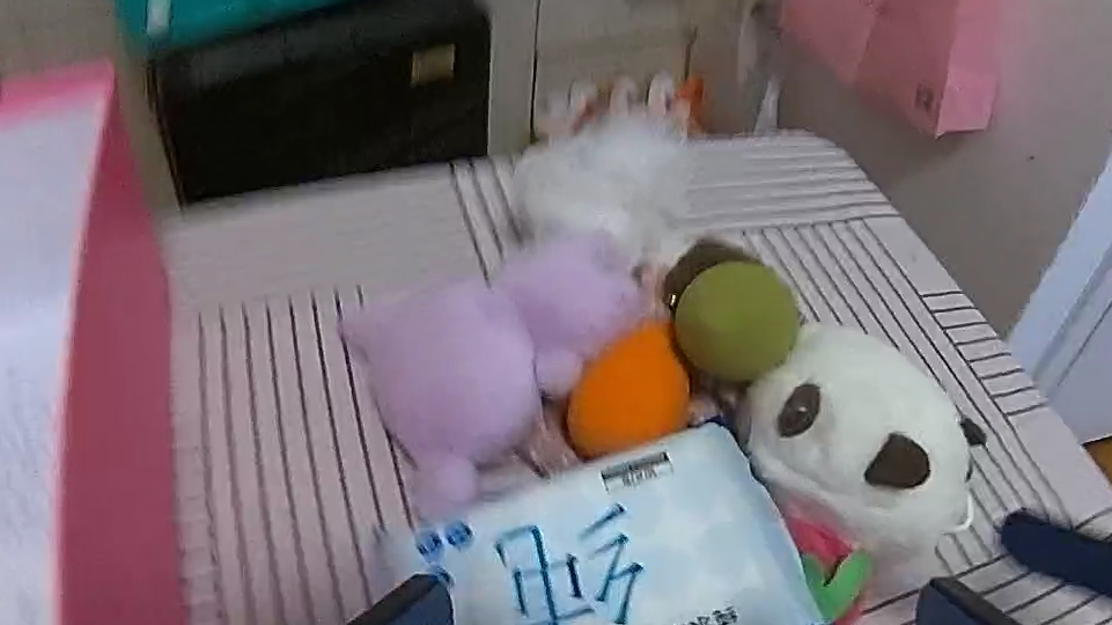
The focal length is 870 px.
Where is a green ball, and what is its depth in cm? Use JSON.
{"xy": [736, 317], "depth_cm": 28.7}
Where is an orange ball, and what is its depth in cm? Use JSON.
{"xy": [630, 387], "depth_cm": 29.5}
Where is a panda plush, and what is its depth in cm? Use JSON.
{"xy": [861, 450], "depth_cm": 26.6}
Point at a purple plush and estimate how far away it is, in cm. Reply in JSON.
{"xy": [485, 358], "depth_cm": 29.4}
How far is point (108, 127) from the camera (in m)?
0.237
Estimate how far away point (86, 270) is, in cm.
19.5
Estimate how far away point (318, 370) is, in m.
0.327
